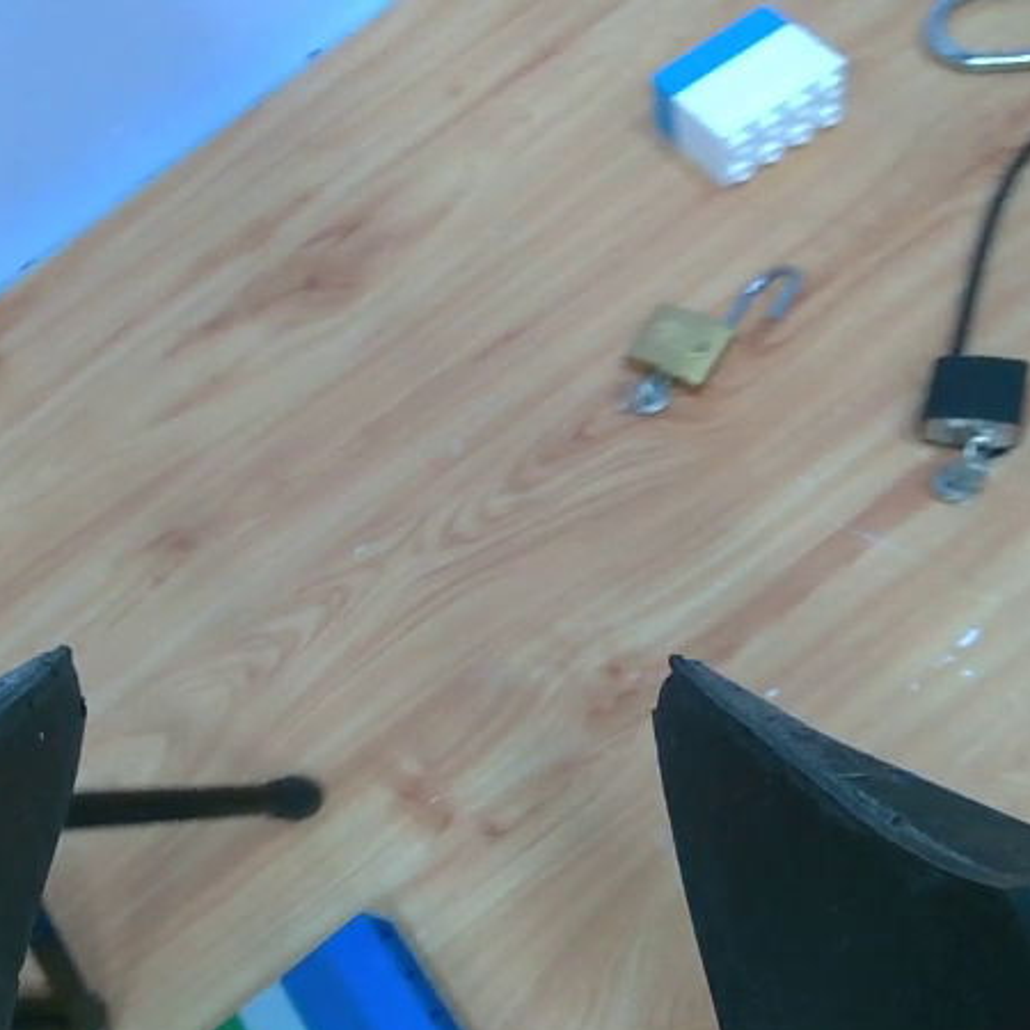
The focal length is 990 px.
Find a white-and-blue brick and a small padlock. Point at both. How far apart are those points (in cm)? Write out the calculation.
White-and-blue brick: at (749, 92), depth ≈ 44.7 cm
Small padlock: at (978, 387), depth ≈ 36.9 cm
Difference in the image plane ≈ 15.9 cm
Depth difference = 44.7 - 36.9 = 7.8 cm
Total distance = √(difference in the image plane² + depth difference²) = √(15.9² + 7.8²) = 17.7 cm
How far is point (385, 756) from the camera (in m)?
0.405
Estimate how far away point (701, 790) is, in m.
0.128
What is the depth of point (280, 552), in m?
0.464
